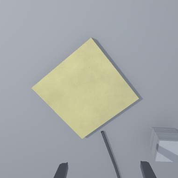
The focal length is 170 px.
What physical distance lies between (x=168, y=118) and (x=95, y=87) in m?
0.116

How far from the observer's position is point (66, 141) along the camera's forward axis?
264 millimetres

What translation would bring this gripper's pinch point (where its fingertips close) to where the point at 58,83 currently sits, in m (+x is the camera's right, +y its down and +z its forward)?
(-0.049, -0.059, 0.106)

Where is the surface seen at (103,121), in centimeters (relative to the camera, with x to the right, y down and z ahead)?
(2.0, 4.5, 24.1)

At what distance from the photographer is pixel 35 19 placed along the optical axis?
8.23 inches

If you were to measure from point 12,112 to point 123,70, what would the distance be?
16.3cm

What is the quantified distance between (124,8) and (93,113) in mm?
137

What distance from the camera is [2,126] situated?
0.854 feet

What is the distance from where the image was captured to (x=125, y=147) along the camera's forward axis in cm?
26.3

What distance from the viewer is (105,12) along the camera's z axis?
202 mm

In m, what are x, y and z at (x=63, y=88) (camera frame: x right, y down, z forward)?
(-0.032, -0.001, 0.228)

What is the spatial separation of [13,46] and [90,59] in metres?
0.096

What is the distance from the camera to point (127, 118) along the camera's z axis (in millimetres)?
247

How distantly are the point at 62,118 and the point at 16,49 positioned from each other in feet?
0.346

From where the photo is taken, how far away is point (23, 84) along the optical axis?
9.34 inches

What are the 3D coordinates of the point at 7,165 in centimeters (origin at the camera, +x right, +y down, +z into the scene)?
(-12.8, 12.1, 28.4)

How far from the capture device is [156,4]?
7.71 inches

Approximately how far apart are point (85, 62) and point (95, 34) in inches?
1.43

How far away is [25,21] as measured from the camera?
210 mm
